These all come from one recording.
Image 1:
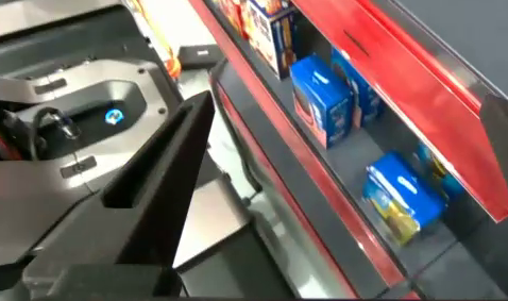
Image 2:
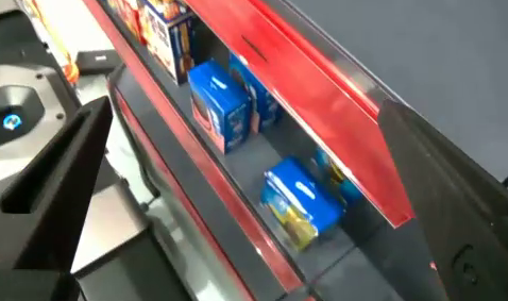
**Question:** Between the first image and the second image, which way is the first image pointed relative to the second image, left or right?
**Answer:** left

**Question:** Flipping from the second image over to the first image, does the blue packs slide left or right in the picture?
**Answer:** right

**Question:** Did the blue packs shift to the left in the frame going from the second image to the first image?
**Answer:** no

